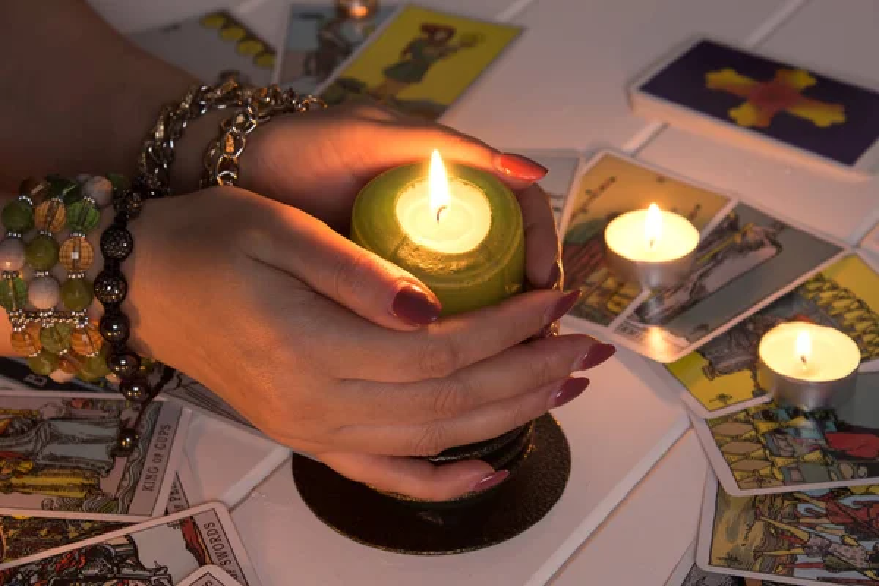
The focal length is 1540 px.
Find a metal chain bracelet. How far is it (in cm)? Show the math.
Pixel: (246, 125)
Opposite edges: (201, 180), (292, 90)
Size in the image = √((292 − 201)² + (180 − 90)²) = 128 px
Actual size ≈ 4.9 cm
Depth = focal length × actual size / size in the image = 1540 × 4.9 / 128 = 59.0 cm
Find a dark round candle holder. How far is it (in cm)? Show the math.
Pixel: (457, 514)
Opposite edges: (320, 517), (569, 473)
Size in the image = √((569 − 320)² + (517 − 473)²) = 253 px
Actual size ≈ 8.7 cm
Depth = focal length × actual size / size in the image = 1540 × 8.7 / 253 = 53.0 cm
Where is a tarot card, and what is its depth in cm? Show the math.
Pixel: (725, 282)
Opposite edges: (629, 346), (807, 232)
Size in the image = √((807 − 629)² + (346 − 232)²) = 211 px
Actual size ≈ 8.4 cm
Depth = focal length × actual size / size in the image = 1540 × 8.4 / 211 = 61.3 cm
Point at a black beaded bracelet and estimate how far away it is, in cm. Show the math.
Pixel: (115, 312)
Opposite edges: (120, 189), (129, 453)
Size in the image = √((129 − 120)² + (453 − 189)²) = 264 px
Actual size ≈ 9.1 cm
Depth = focal length × actual size / size in the image = 1540 × 9.1 / 264 = 53.1 cm
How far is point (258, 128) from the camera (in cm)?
58.7
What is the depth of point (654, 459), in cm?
54.9
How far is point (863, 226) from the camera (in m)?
0.632
